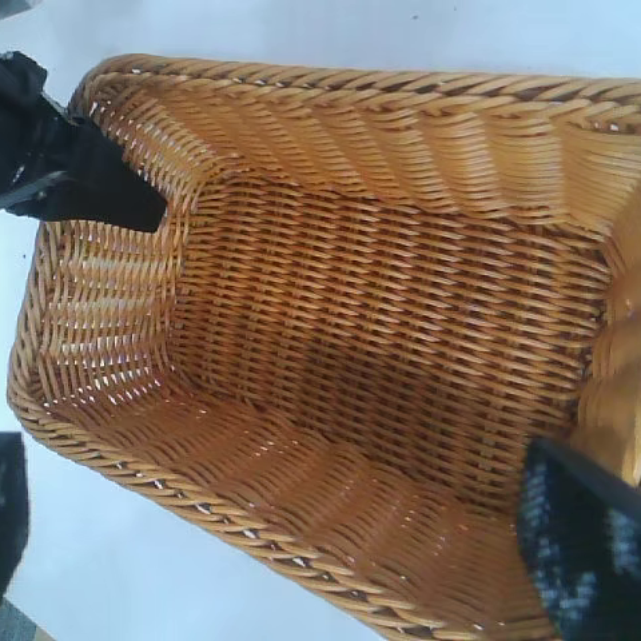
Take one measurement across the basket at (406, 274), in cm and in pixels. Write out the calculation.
Physical size ~ 19.2 cm
Edge pixels: (342, 606), (368, 73)
Size in pixels = sqrt((368 - 342)**2 + (606 - 73)**2) = 534 px
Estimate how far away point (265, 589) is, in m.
0.355
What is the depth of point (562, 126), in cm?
22.7
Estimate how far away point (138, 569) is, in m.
0.399
